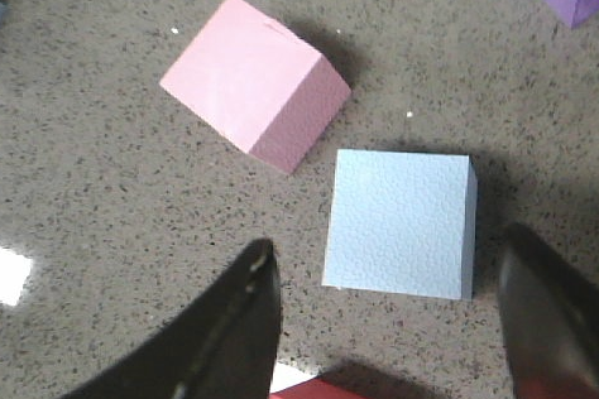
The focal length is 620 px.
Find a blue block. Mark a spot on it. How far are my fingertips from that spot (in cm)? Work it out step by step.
Where the fingertips would meet: pixel (398, 279), depth ≈ 11.7 cm
Blue block: pixel (405, 206), depth ≈ 26.6 cm
Forward = object depth − fingertip depth = 26.6 − 11.7 = 14.9 cm
Right of the fingertips ≈ 0.6 cm
Down from the fingertips ≈ 1.0 cm
Distance = √(forward² + right² + down²) = √(14.9² + 0.6² + 1.0²) = 14.9 cm
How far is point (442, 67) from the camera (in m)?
0.347
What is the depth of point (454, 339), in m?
0.305
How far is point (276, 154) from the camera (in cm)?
31.5
